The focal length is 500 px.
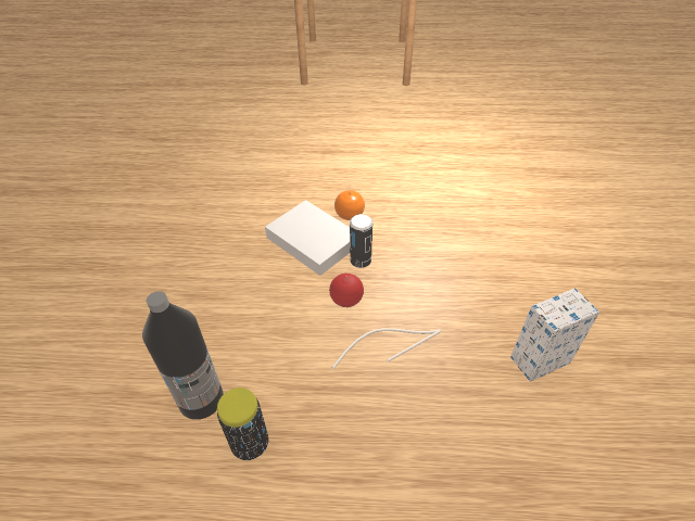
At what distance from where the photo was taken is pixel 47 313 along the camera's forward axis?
1.14 m

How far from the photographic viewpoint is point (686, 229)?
4.321 feet

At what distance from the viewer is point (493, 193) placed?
142.6 cm

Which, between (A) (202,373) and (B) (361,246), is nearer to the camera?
(A) (202,373)

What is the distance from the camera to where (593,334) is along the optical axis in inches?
42.92

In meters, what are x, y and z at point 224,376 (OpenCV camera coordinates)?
(-0.252, 0.236, 1.028)

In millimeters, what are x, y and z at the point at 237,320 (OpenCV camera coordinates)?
(-246, 135, 1125)

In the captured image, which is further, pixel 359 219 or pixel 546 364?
pixel 359 219

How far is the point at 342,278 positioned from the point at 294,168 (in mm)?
532

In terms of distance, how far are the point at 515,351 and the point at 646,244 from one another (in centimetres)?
53.8

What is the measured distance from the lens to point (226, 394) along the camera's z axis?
33.01 inches

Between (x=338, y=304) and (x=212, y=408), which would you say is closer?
(x=212, y=408)

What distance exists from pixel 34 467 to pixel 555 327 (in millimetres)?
965

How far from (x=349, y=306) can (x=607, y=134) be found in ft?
3.64

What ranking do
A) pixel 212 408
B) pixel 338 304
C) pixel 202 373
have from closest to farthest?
pixel 202 373, pixel 212 408, pixel 338 304

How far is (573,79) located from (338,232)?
1.23 m

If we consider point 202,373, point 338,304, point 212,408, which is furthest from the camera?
point 338,304

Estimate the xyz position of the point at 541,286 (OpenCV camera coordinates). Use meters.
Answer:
(0.457, 0.060, 1.187)

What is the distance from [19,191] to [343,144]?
0.96 metres

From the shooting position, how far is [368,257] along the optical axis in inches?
47.69

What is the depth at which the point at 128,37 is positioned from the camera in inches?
86.06

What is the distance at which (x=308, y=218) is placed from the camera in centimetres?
129.9

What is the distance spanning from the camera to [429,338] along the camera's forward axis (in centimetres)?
108.2
